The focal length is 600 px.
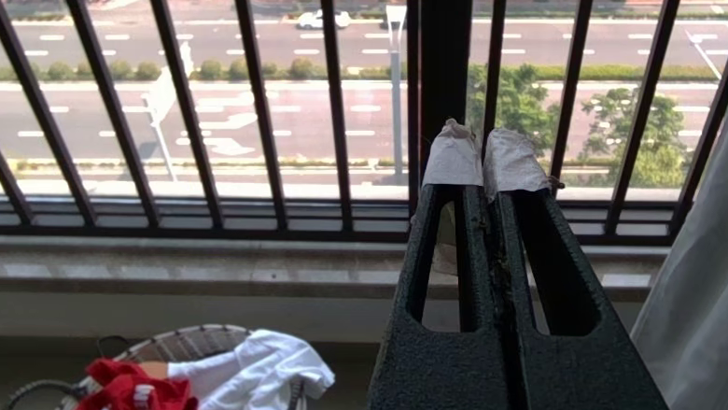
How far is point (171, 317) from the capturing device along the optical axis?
1273mm

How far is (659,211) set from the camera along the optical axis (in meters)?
1.12

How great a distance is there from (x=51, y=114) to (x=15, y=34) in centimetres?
15.1

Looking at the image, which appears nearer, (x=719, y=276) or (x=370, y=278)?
(x=719, y=276)

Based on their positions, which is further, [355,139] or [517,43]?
[355,139]

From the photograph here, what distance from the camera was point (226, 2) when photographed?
920 millimetres

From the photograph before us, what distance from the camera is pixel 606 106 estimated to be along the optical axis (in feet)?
3.24

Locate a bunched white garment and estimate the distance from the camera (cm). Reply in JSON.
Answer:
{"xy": [249, 384], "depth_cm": 92.4}

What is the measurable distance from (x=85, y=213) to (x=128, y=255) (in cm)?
11.2

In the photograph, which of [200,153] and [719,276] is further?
[200,153]

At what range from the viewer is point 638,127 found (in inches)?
38.09

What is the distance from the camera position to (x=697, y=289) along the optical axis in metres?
0.64

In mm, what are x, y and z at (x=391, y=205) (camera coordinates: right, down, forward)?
(58, 0, 1216)

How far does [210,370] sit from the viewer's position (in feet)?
3.14

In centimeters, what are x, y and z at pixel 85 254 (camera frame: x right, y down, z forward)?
(-53.7, 9.4, 124.9)

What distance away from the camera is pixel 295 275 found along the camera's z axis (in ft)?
3.85

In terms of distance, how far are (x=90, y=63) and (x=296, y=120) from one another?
0.33m

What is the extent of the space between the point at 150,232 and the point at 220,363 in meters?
0.38
